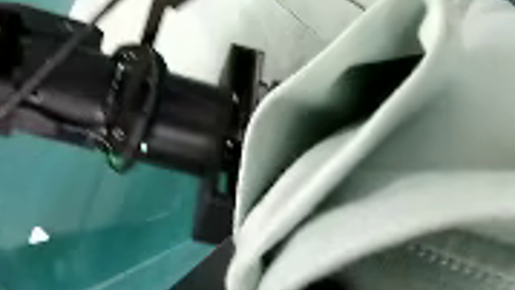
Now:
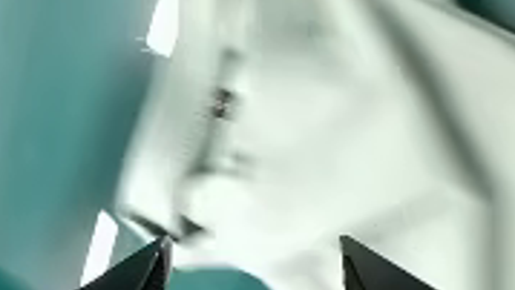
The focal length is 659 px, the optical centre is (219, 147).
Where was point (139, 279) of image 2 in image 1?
on the gripper
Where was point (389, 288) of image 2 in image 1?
on the gripper
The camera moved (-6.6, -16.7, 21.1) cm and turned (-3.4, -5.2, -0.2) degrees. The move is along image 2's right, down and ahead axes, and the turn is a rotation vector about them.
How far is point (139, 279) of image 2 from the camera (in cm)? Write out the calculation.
In image 1: it moves with the camera, so can't triangulate
Depth by eye ≈ 13.8 cm
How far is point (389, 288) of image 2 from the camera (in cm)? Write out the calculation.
In image 1: it moves with the camera, so can't triangulate
Depth by eye ≈ 13.0 cm
